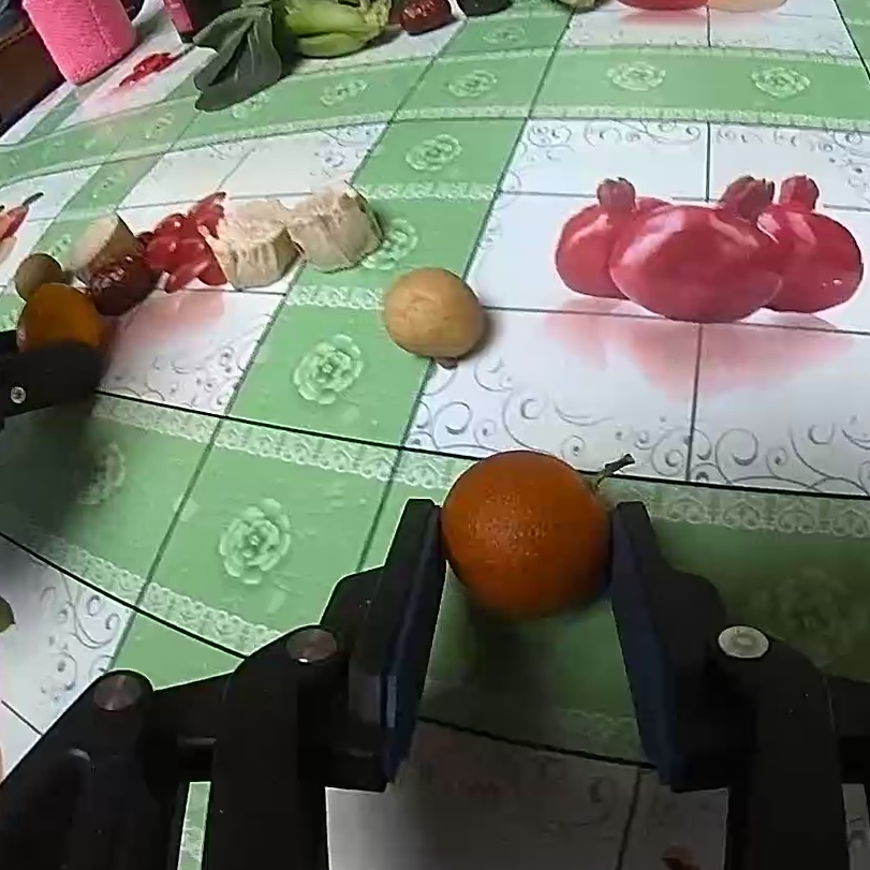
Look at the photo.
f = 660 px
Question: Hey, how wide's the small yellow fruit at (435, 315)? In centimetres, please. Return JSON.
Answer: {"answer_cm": 2.6}

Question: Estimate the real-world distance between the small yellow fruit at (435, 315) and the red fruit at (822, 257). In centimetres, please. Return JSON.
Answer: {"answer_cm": 10.8}

